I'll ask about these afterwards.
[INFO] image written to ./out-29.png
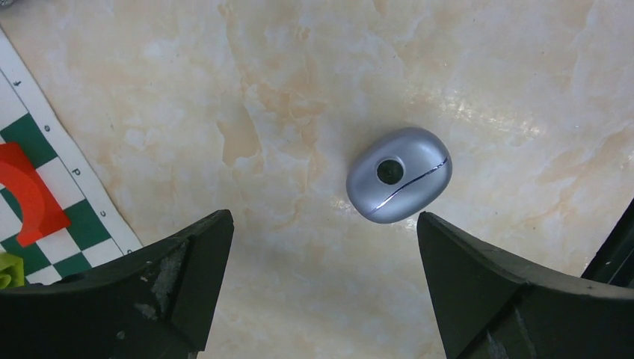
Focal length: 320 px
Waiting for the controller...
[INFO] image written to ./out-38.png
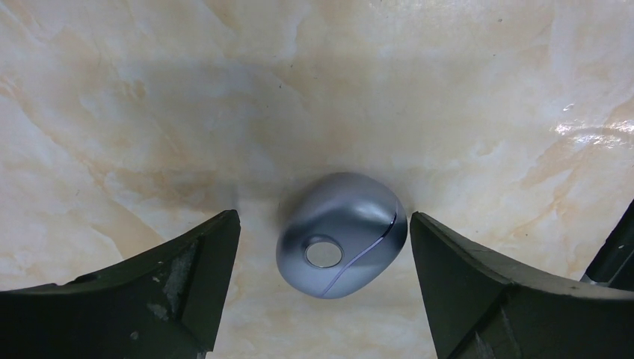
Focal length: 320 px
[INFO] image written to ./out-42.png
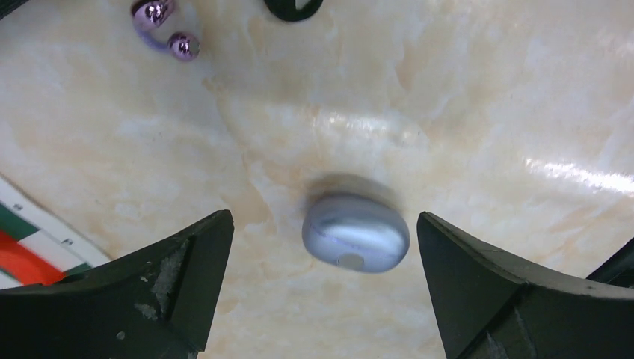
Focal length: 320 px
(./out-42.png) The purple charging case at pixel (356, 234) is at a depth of 17.7cm.
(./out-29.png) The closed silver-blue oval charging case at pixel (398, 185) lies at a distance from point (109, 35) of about 21.3cm.
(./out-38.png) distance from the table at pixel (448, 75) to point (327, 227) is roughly 7.4cm
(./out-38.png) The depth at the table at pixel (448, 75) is 12.0cm.
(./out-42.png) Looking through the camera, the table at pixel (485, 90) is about 15.4cm away.
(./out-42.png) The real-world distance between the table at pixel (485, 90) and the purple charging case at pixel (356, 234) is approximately 9.7cm.
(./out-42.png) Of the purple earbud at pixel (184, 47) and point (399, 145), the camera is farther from point (399, 145).
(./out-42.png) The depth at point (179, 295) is 9.7cm.
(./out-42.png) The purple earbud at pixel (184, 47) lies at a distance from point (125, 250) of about 16.6cm.
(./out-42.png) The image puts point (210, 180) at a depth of 19.2cm.
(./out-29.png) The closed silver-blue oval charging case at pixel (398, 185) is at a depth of 18.2cm.
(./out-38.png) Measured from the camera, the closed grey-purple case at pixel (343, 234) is 13.0cm away.
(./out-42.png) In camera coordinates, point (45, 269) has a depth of 24.0cm.
